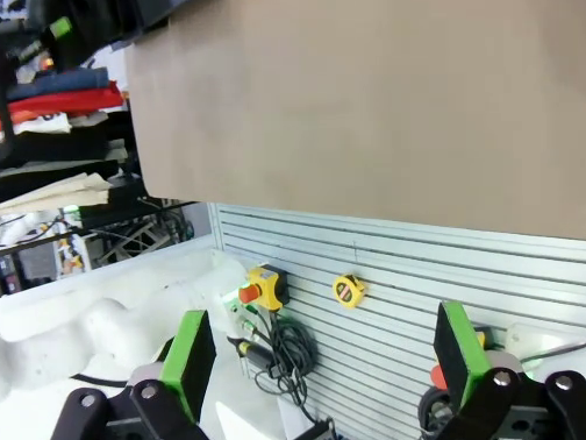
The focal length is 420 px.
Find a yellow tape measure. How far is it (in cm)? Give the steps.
Pixel: (349, 290)
Edges: (336, 278), (359, 301)
Size in the image = sqrt((359 - 336)^2 + (301 - 278)^2) = 33 px
Physical size ≈ 6.0 cm
Distance from the camera = focal length * physical size / size in the image = 420 * 6.0 / 33 = 76.4 cm
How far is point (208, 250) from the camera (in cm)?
226.3
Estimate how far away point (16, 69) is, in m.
0.46
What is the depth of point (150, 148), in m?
0.98
